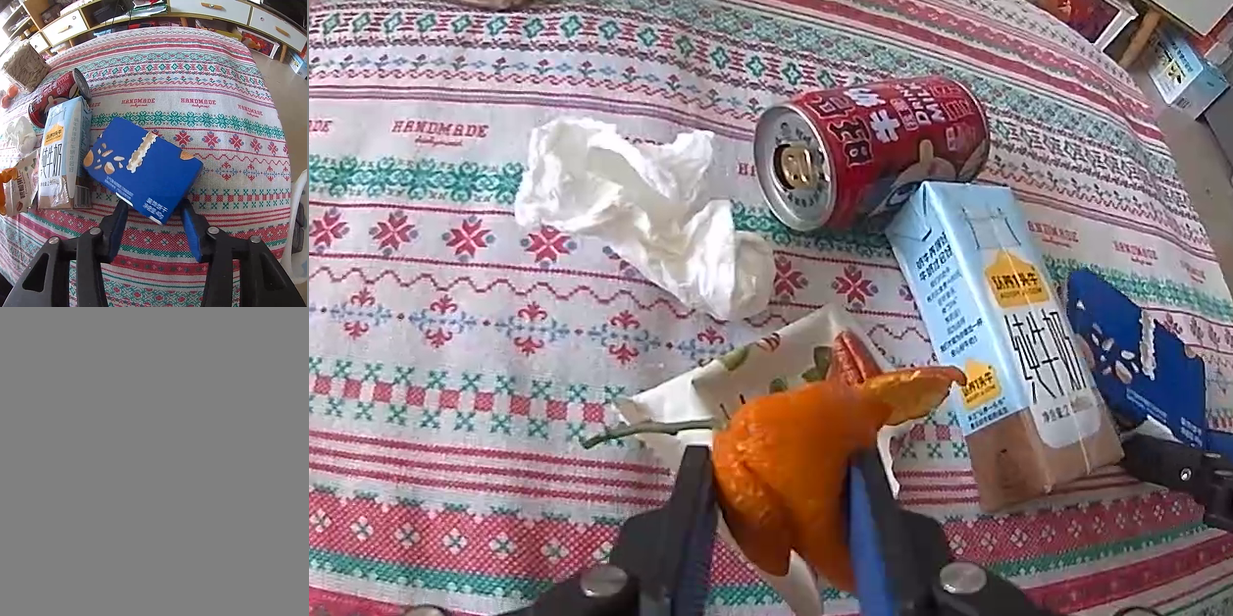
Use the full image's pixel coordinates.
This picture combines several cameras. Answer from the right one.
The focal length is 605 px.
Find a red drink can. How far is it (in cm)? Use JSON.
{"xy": [871, 149], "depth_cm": 19.9}
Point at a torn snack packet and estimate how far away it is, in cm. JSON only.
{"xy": [768, 365], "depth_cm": 18.4}
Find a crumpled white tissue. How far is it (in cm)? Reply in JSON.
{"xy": [650, 208], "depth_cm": 17.3}
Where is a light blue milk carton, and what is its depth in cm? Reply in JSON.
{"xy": [1003, 336], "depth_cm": 19.0}
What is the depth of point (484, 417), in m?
0.16
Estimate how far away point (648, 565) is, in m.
0.08
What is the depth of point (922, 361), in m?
0.22
